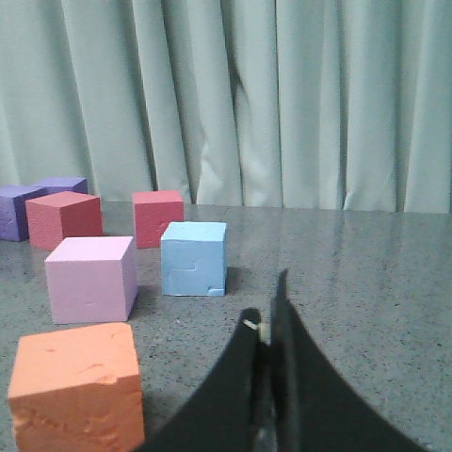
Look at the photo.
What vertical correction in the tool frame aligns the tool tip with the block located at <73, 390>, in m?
0.095 m down
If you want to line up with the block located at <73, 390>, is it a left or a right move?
left
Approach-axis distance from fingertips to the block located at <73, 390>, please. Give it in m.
0.091 m
